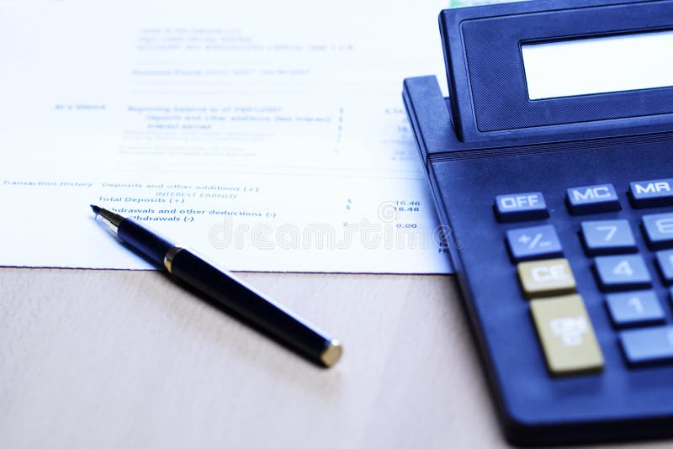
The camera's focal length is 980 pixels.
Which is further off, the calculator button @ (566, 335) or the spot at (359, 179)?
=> The spot at (359, 179).
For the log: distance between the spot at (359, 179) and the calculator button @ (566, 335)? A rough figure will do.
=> Approximately 14 centimetres.
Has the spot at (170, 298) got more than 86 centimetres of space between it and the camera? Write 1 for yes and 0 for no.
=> 0
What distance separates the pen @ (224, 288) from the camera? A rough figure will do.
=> Approximately 38 centimetres.
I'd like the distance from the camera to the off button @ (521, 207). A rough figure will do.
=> Approximately 38 centimetres.
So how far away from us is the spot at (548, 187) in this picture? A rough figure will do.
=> Approximately 40 centimetres.
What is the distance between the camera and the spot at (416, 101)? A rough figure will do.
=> Approximately 44 centimetres.
